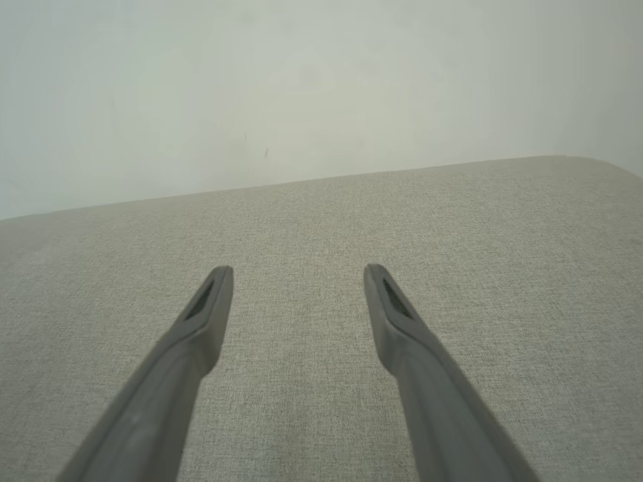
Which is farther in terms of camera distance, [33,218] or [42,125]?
[42,125]

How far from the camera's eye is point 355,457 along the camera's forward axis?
0.156m

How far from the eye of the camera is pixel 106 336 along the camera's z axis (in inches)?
9.38

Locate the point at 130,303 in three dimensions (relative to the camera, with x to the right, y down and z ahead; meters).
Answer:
(-0.164, 0.053, 0.265)

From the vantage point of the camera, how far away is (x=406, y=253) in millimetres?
279

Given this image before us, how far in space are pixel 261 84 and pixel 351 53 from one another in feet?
0.525

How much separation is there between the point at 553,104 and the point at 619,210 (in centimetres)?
35.8

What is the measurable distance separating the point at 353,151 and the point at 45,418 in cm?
57.8

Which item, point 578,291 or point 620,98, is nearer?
point 578,291

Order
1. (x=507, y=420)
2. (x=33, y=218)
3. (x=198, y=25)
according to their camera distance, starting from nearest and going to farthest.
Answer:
(x=507, y=420) → (x=33, y=218) → (x=198, y=25)

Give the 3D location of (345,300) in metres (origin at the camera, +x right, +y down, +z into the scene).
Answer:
(0.018, 0.045, 0.240)

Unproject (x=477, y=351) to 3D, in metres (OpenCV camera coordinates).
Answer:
(0.096, 0.067, 0.195)

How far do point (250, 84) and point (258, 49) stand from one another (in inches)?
2.20

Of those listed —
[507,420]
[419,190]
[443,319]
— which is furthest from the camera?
[419,190]

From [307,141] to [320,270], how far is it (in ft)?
1.349

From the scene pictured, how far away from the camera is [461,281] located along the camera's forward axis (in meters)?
0.243

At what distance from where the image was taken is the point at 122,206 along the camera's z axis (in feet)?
1.560

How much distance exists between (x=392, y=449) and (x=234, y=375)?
0.104m

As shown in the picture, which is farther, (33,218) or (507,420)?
(33,218)

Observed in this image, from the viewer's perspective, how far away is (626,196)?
1.097ft

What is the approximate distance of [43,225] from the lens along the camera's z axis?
0.444 m

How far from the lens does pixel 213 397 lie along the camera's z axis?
0.622 ft

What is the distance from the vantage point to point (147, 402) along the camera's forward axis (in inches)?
2.38
